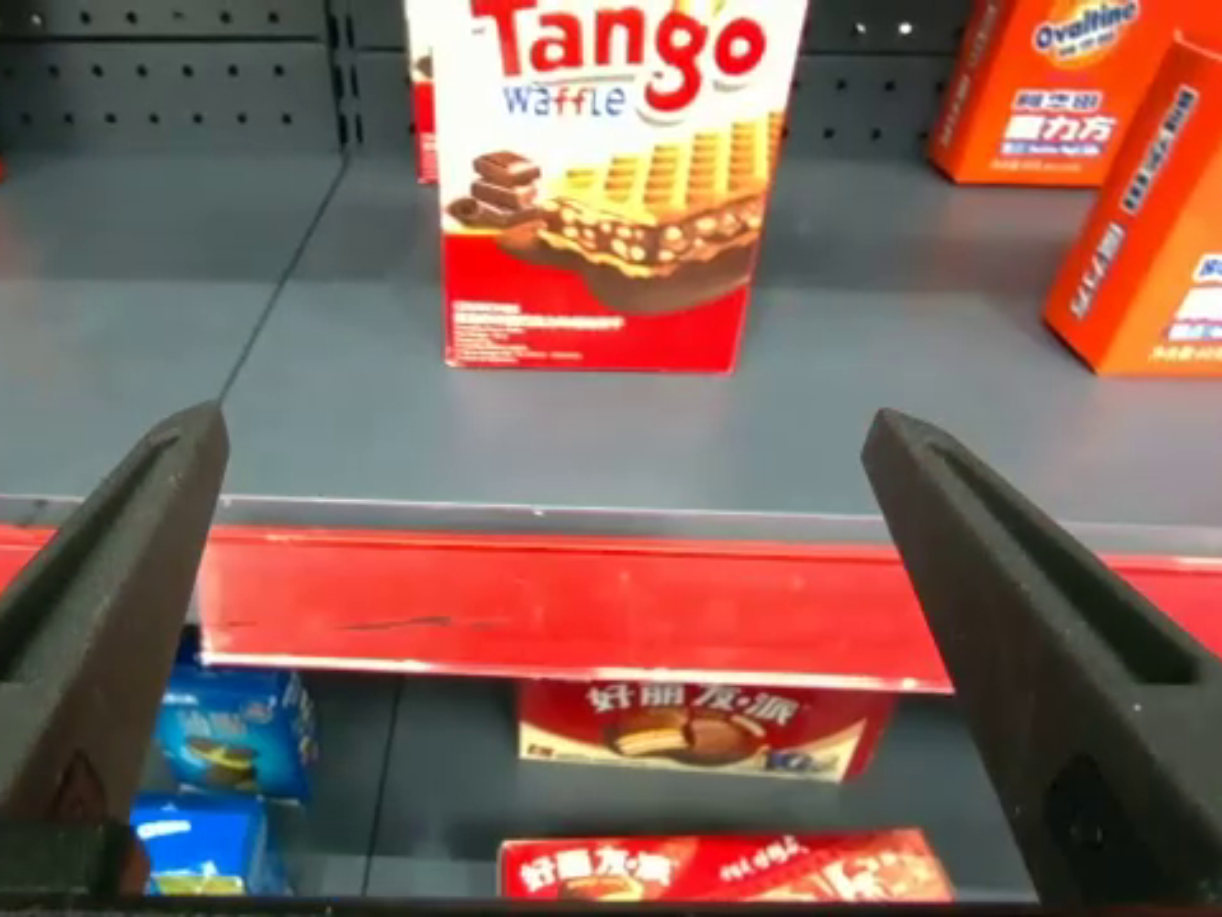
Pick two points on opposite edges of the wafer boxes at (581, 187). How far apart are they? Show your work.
Physical span ~ 9.5 cm
Edges: (439, 187), (770, 187)
Span in the image = 770 - 439 = 331 px
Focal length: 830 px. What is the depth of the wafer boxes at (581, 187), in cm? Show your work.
Depth = focal length * physical span / span in the image = 830 * 9.5 / 331 = 23.8 cm
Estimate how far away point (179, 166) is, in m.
0.435
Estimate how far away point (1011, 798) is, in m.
0.088
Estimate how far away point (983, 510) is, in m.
0.100
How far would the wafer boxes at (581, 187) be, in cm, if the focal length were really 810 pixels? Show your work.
Depth = focal length * physical span / span in the image = 810 * 9.5 / 331 = 23.2 cm
